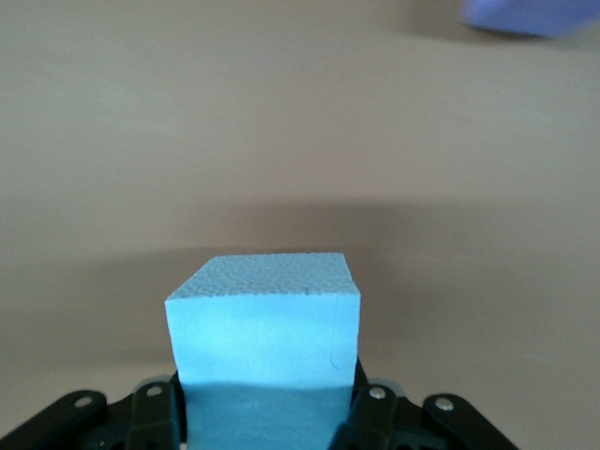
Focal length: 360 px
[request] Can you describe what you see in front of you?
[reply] A light blue block sits between the black jaws of a gripper at the bottom of the view. Behind it is a plain greyish-beige surface with soft shadows. Part of a purplish-blue object shows in the top right corner.
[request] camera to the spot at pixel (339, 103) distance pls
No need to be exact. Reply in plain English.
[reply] From the viewpoint of this photo, the spot at pixel (339, 103) is 21 centimetres away.
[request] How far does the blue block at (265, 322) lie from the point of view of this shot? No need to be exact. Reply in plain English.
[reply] In camera coordinates, the blue block at (265, 322) has a depth of 11 centimetres.
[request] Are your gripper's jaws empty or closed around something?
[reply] They are closed around something.
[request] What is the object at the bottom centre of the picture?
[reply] It is a light blue block that looks like foam.
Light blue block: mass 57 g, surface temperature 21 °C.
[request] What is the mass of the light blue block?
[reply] 57 g
